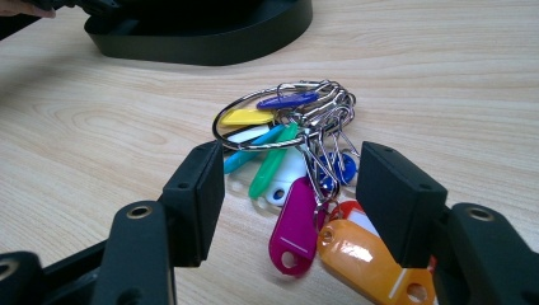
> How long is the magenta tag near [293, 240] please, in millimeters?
around 40 millimeters
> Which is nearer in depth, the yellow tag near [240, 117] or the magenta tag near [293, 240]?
the magenta tag
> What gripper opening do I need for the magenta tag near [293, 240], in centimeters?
around 1.8 centimeters
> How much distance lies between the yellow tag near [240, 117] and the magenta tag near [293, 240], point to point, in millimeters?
around 98 millimeters
